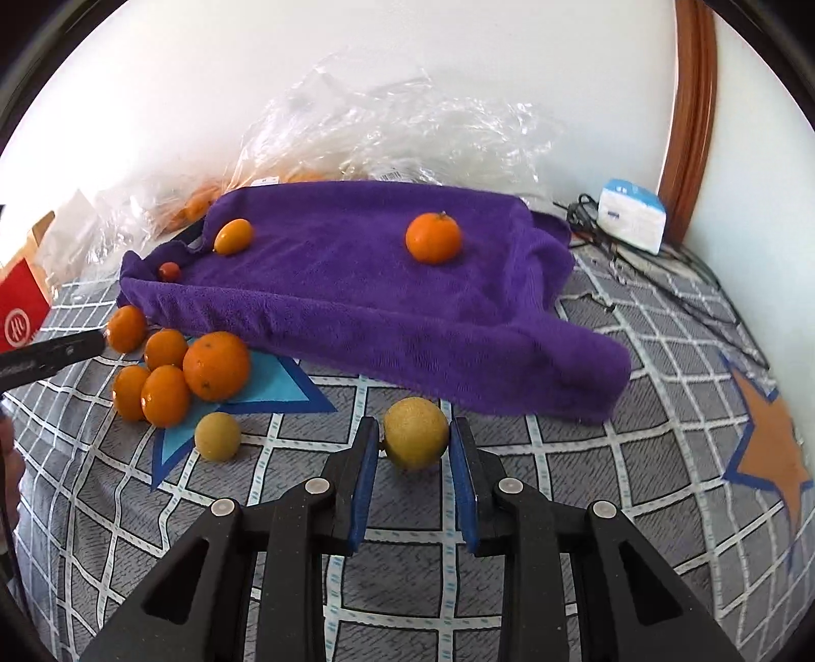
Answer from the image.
[request] depth check: the small oval orange fruit seen at x=233, y=236 vs the yellow round fruit seen at x=415, y=433, which is farther
[reply] The small oval orange fruit.
[request] How much distance lies between the white-blue box seen at x=632, y=214 and the small oval orange fruit seen at x=233, y=236, point to point in centimetres?
[reply] Approx. 42.6 cm.
[request] I'm curious how wide the yellow round fruit seen at x=415, y=433 is. Use centimetres.
[reply] Approx. 2.4 cm.
[request] What's nearer the camera in this picture, the white-blue box seen at x=632, y=214 or the small red fruit seen at x=169, y=270?
[reply] The small red fruit.
[request] The towel seen at x=382, y=296 — depth in centimetres?
[reply] Approx. 20.6 cm.
